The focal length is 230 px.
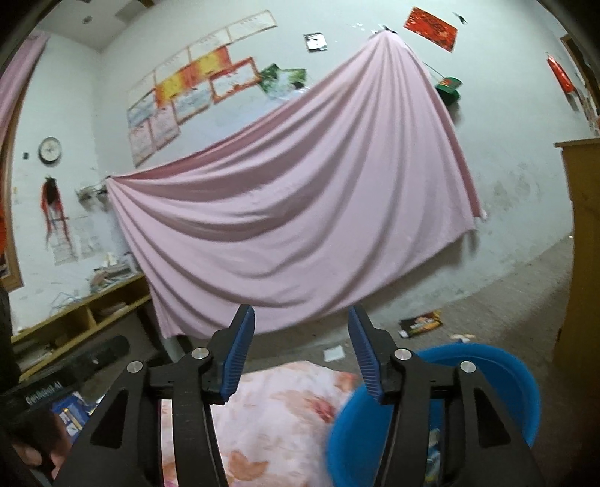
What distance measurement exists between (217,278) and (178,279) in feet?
0.76

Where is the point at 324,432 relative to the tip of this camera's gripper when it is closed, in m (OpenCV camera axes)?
(0.033, 0.197, 0.096)

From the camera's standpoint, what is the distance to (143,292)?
42.82 inches

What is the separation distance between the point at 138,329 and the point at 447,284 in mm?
1906

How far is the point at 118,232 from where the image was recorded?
1.20m

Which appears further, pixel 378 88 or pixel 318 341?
pixel 318 341

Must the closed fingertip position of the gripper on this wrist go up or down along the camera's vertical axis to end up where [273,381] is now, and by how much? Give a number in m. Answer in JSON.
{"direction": "down", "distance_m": 0.155}

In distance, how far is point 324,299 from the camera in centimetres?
99.8

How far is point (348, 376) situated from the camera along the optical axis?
0.34 meters

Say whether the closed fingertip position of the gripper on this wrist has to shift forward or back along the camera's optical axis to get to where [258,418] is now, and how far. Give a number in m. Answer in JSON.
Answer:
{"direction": "forward", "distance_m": 0.099}

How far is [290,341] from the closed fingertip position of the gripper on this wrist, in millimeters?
1143

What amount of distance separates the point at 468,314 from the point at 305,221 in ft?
3.03

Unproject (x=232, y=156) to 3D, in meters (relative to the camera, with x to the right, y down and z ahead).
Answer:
(-0.299, -0.430, 0.969)

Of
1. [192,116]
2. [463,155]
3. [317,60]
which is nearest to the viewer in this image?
[463,155]

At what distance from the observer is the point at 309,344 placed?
1.17 m

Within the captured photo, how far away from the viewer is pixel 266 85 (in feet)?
3.05

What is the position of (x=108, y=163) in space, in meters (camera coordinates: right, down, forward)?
(-1.331, -0.607, 1.132)

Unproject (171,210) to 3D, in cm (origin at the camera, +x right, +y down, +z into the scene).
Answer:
(-65.0, -20.4, 105.2)

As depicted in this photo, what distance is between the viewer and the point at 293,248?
101.8 centimetres

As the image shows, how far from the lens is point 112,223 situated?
3.945ft

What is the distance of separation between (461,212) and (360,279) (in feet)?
1.84

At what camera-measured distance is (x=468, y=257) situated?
95.4cm

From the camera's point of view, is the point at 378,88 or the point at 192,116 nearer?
the point at 378,88

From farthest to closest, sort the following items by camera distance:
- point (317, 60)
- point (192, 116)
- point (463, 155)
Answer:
point (192, 116), point (317, 60), point (463, 155)

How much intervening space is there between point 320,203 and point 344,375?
0.76m

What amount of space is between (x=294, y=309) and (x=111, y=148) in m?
1.63
